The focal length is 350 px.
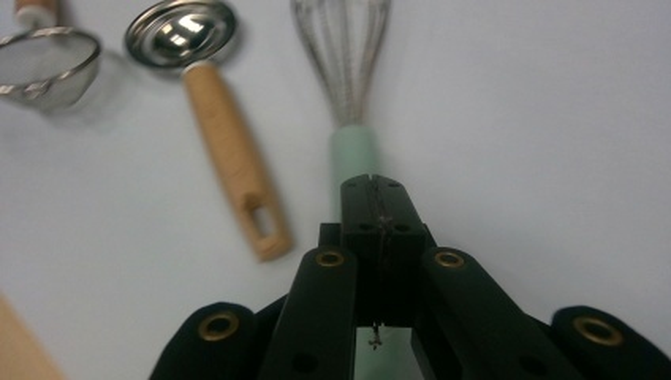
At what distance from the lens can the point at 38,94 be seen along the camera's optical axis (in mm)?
182

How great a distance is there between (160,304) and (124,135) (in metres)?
0.106

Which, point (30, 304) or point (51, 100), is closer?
point (30, 304)

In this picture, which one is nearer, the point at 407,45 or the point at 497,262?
the point at 497,262

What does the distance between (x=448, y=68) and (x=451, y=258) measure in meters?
0.160

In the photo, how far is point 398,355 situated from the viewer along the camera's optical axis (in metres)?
0.103

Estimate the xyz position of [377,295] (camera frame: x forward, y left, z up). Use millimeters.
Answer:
(78, -10, -24)

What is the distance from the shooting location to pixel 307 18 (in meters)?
0.236

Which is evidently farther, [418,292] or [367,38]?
[367,38]

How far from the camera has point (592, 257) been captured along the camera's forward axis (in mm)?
143

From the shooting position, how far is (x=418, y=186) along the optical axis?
16.6cm

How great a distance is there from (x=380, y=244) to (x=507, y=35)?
0.197 metres

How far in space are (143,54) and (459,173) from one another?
20.1cm

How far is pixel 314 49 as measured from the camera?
0.719ft

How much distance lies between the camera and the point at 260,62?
21.8 centimetres

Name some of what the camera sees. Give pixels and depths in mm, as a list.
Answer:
- wooden handle [231, 159]: 161 mm
- mint handle [356, 151]: 157 mm

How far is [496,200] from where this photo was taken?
0.523ft

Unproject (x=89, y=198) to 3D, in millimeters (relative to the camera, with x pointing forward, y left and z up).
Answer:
(179, 128, -5)
